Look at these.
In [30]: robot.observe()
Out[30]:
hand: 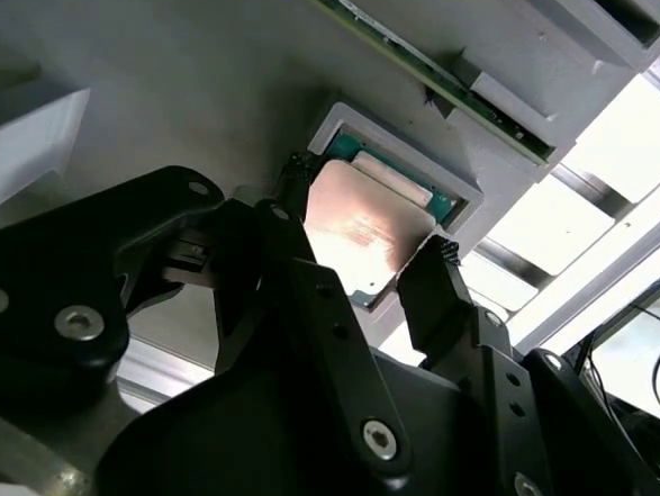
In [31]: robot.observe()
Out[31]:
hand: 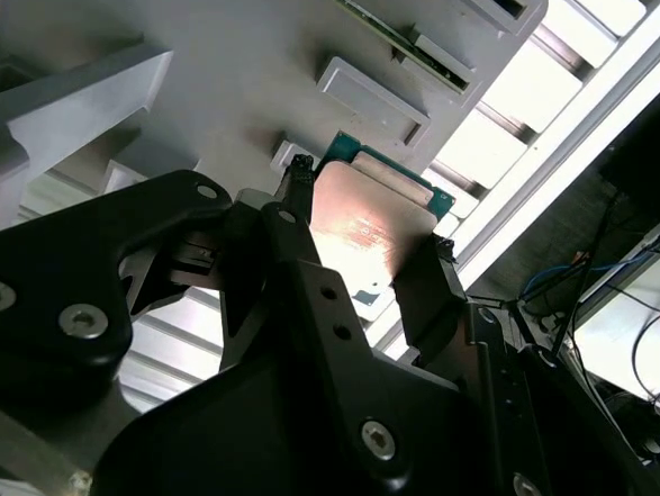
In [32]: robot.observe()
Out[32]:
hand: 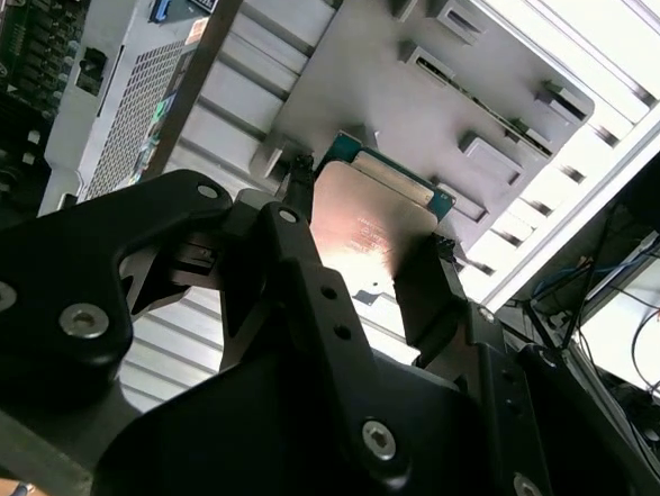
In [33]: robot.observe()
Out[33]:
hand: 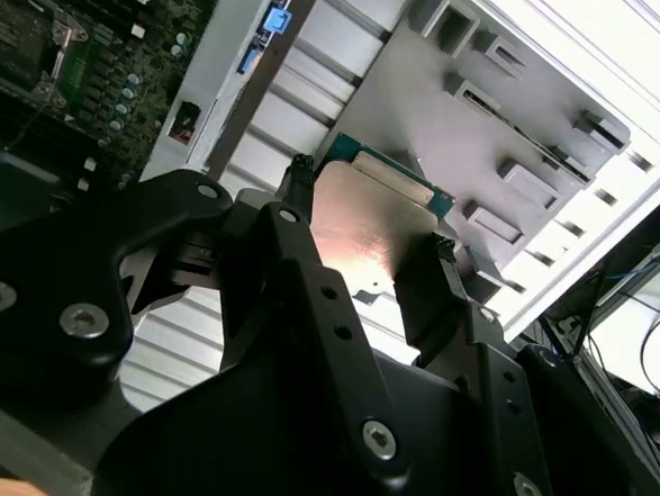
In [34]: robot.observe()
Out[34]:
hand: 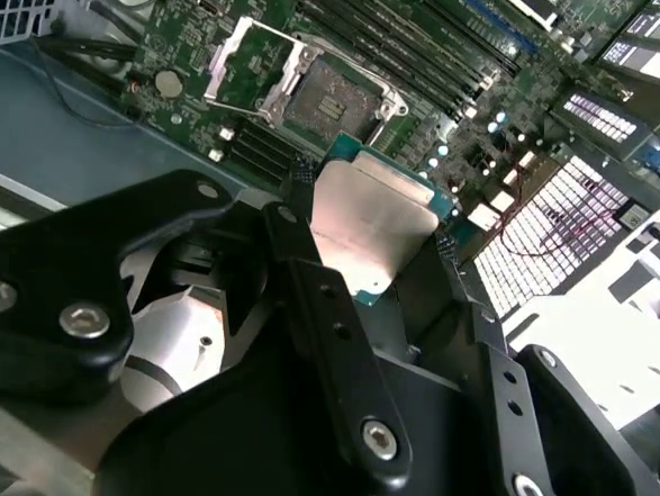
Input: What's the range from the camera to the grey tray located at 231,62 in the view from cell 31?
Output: around 8.6 in
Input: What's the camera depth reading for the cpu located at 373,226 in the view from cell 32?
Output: around 5.7 in
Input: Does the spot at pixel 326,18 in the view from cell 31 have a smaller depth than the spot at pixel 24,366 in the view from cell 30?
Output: no
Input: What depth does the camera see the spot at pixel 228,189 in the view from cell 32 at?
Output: around 16.1 in
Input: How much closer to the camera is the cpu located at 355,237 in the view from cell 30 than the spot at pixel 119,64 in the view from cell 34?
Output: 7.9 in
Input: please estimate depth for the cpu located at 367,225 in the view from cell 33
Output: around 5.7 in
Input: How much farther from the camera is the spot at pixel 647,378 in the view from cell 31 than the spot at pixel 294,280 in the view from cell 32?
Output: 49.7 in
